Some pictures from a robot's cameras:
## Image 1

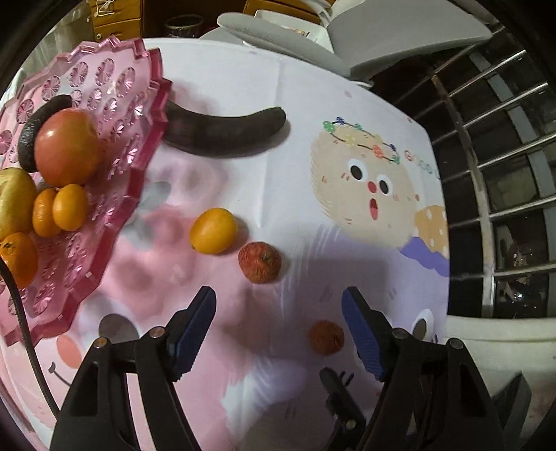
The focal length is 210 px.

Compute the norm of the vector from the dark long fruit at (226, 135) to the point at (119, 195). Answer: They're about 9.8 cm apart.
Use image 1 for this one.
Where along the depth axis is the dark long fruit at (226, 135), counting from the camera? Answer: 15.8 cm from the camera.
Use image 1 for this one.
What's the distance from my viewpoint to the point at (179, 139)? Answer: It's 14.9 cm away.
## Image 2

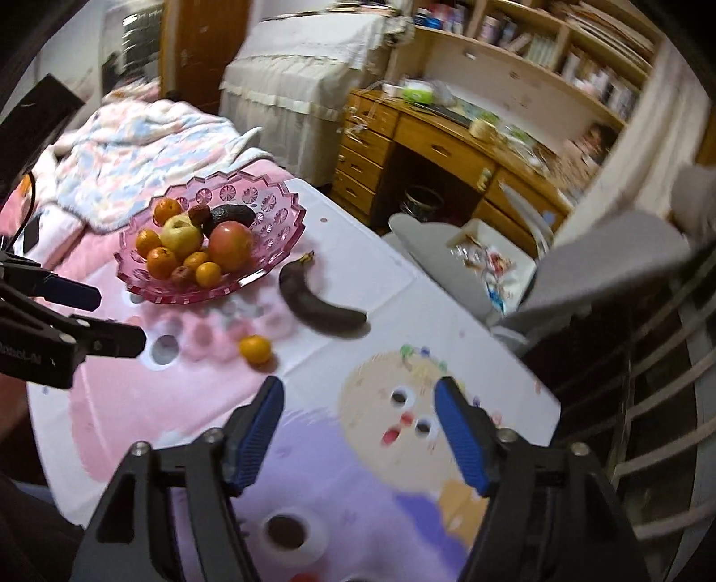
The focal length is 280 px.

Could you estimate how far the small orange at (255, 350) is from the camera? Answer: Depth: 27.4 cm.
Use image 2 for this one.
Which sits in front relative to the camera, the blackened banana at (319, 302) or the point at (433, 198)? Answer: Going with the blackened banana at (319, 302).
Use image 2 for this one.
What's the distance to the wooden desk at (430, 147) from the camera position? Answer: Estimated at 98.1 cm.
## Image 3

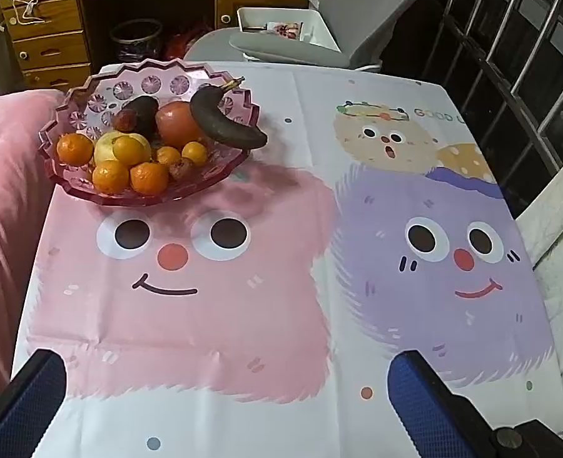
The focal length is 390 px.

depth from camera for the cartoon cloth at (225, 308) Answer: The cartoon cloth at (225, 308) sits about 39.3 cm away.
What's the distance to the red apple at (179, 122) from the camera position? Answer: 45.6 cm, roughly.
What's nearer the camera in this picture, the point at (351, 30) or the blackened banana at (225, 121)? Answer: The blackened banana at (225, 121) is nearer.
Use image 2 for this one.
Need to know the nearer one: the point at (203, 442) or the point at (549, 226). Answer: That would be the point at (203, 442).
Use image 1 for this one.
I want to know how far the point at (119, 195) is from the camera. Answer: Its depth is about 9.7 cm.
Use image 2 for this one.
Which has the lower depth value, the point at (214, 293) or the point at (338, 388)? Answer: The point at (214, 293) sits closer.
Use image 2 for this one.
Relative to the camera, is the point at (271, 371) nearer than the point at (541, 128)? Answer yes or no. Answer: yes
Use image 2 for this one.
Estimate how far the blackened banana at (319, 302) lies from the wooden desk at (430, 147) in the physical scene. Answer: It comes to 100.0 cm.
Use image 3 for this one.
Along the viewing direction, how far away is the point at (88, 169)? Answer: It's about 43.4 cm away.
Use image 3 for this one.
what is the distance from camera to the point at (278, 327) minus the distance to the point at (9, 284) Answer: My estimate is -17.7 cm.
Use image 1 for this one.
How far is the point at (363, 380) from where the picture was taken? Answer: Estimated at 19.0 cm.
